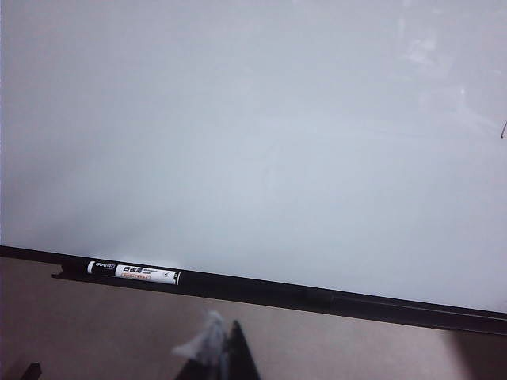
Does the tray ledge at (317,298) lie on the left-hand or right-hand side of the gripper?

right

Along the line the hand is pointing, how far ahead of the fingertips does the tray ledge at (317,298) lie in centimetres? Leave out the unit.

26.9

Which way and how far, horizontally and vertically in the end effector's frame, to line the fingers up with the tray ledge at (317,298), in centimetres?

right 7.9, down 26.0

